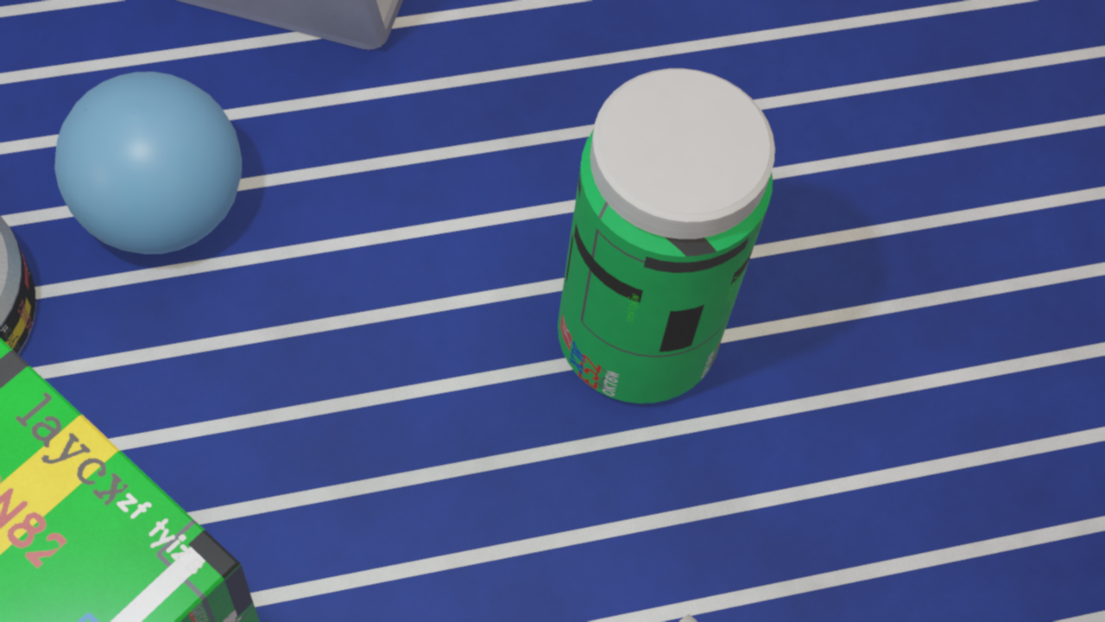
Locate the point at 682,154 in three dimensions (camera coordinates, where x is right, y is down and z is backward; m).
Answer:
(0.043, -0.051, -0.532)

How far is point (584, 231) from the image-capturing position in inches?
22.15

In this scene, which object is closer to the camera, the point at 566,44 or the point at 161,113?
the point at 161,113

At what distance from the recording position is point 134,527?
384 mm

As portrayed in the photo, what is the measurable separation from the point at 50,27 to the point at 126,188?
14.5 cm

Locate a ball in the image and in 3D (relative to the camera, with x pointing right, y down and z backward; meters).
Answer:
(148,162), at (-0.152, -0.055, -0.608)

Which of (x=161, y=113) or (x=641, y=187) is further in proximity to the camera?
(x=161, y=113)

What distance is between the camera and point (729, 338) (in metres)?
0.664

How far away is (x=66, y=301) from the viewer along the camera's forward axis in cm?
65.2

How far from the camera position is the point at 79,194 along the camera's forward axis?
617 mm

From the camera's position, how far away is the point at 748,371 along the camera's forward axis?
2.156 feet

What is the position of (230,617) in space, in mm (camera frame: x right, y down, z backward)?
(-80, 76, -402)

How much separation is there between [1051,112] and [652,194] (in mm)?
284

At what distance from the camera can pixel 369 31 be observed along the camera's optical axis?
694 mm

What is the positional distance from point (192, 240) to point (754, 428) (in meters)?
0.234

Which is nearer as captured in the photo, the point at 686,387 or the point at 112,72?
the point at 686,387

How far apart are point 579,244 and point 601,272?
14mm

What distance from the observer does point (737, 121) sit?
1.771ft
